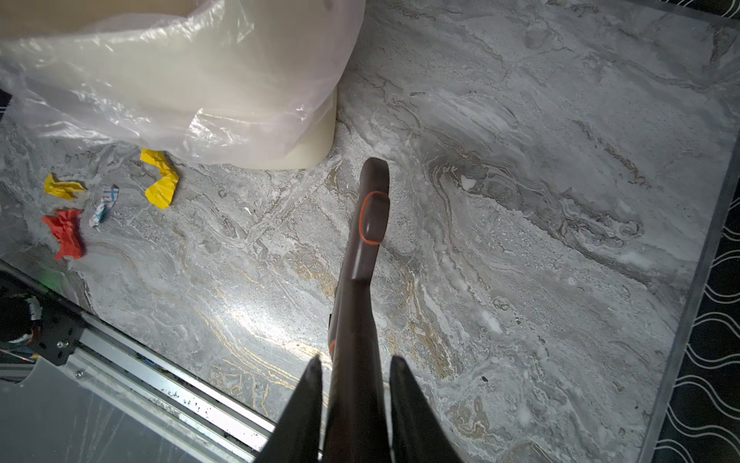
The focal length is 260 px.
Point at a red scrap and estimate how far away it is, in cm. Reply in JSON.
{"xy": [63, 224], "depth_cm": 42.7}
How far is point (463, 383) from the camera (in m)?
0.340
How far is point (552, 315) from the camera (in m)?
0.335
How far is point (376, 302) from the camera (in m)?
0.365
